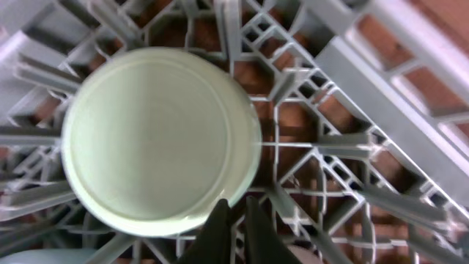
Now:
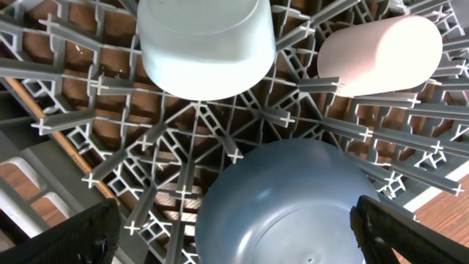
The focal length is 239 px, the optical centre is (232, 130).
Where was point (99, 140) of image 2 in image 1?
out of view
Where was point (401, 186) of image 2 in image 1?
out of view
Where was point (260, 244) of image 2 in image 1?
out of view
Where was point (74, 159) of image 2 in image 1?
out of view
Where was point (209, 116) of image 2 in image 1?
out of view
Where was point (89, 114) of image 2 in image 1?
out of view
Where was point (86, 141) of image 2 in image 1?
out of view
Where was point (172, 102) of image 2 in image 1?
out of view
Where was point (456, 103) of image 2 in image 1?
out of view
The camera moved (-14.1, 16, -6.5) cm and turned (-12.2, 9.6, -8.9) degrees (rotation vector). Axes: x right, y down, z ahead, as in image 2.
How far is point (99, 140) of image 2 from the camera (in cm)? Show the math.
Same point in image 1: out of view, so can't triangulate
Estimated depth ≈ 26.8 cm
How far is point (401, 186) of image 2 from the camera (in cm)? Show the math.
Same point in image 1: out of view, so can't triangulate
Estimated depth ≈ 31.3 cm
